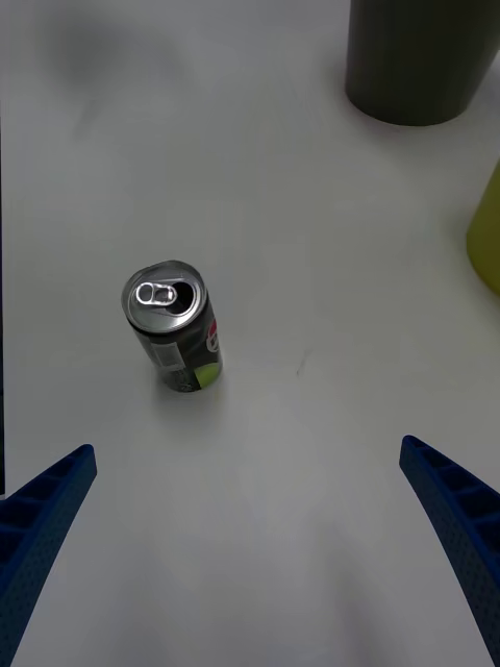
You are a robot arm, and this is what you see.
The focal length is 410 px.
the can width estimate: 4.9 cm
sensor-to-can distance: 24.2 cm
